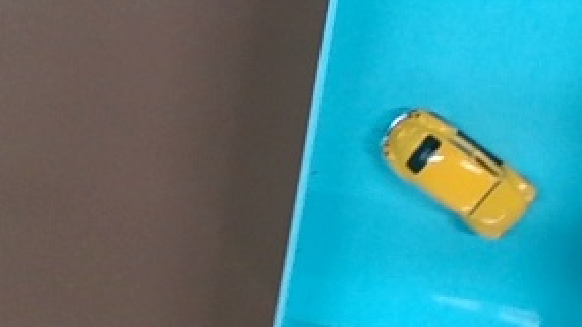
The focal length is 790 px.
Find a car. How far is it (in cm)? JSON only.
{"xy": [436, 157], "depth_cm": 49.6}
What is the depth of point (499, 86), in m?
0.513
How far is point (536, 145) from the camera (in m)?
0.521
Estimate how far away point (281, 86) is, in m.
0.522
